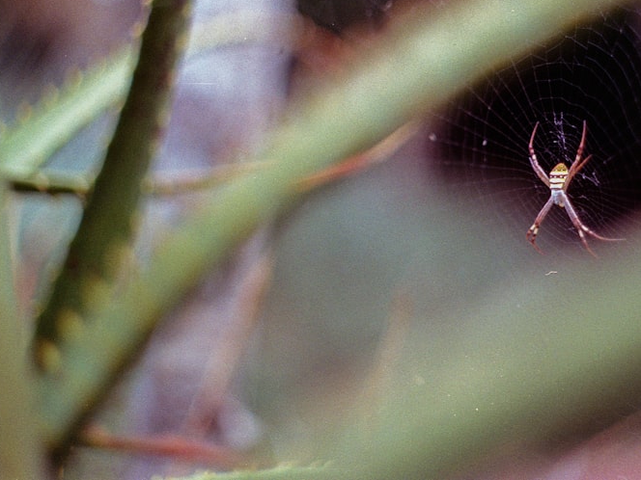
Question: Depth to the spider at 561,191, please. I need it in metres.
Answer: ~0.350 metres

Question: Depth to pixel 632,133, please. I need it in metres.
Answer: ~0.360 metres

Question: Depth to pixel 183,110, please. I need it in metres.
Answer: ~0.398 metres

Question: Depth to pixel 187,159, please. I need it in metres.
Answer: ~0.399 metres

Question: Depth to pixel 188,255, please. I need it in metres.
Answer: ~0.274 metres

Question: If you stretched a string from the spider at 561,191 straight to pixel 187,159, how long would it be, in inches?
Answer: ~5.1 inches

